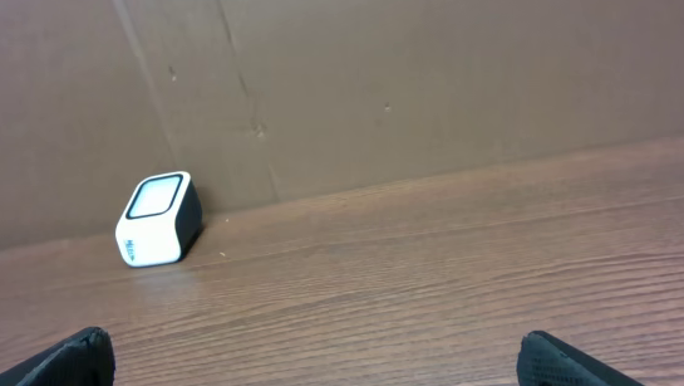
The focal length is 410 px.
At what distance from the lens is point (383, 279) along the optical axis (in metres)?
0.417

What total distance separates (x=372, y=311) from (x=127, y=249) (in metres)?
0.355

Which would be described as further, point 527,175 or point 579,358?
point 527,175

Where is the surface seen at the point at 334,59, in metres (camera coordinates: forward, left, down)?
(0.559, 0.011, -0.182)

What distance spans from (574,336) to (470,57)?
0.374 meters

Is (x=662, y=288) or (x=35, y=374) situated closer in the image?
(x=35, y=374)

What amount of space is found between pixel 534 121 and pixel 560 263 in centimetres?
26.2

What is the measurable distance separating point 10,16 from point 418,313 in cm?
67.3

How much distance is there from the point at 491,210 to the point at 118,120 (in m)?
0.554

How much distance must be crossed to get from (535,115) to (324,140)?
29.7 centimetres

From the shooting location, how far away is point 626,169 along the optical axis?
1.705 feet

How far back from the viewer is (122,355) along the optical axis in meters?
0.390

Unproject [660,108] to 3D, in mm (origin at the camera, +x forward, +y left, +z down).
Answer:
(562, -427, -113)

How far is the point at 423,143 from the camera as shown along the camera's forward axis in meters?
0.603

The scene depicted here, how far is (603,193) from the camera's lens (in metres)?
0.482

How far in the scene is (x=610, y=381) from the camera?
6.9cm

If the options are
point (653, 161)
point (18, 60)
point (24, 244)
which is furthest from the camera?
point (24, 244)

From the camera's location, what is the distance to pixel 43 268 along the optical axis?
2.013 ft

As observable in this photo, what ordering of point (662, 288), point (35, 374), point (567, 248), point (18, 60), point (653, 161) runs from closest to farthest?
point (35, 374) < point (662, 288) < point (567, 248) < point (653, 161) < point (18, 60)

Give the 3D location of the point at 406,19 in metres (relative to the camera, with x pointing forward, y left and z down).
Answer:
(0.533, -0.082, -0.224)

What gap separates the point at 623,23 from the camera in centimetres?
52.1

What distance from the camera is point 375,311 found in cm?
37.8
